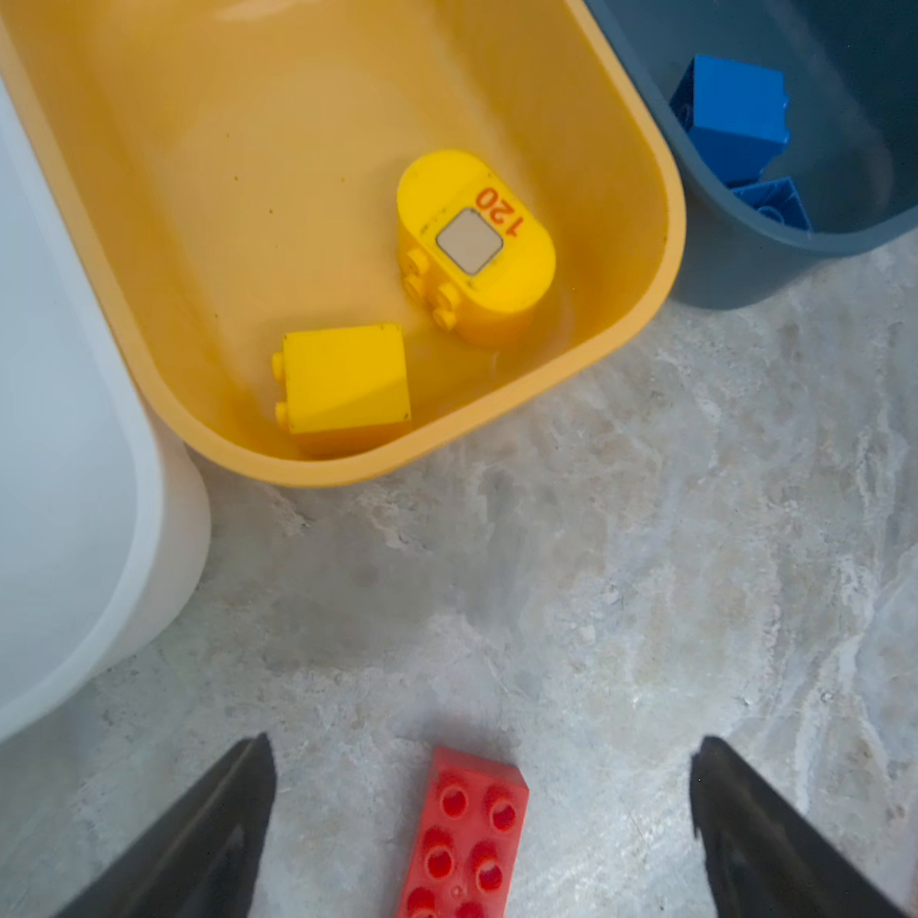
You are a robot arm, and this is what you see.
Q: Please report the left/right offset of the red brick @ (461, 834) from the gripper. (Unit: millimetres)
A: 5 to the left
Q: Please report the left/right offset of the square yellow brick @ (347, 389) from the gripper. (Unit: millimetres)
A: 41 to the left
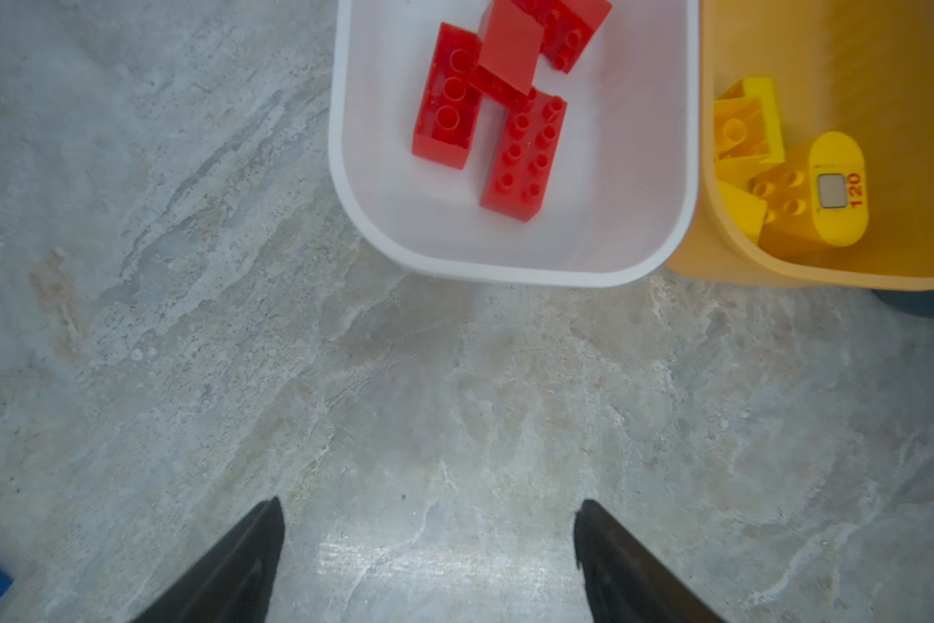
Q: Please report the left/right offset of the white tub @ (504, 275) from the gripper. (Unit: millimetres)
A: 33 to the right
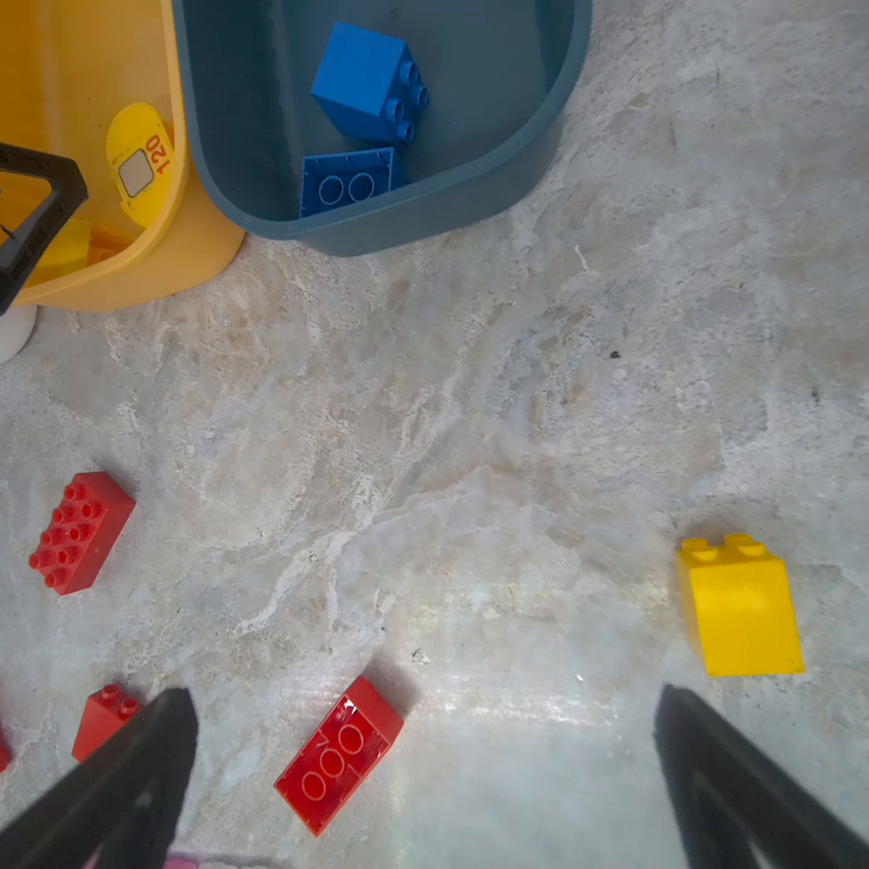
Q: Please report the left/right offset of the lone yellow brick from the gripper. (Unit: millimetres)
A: 117 to the right
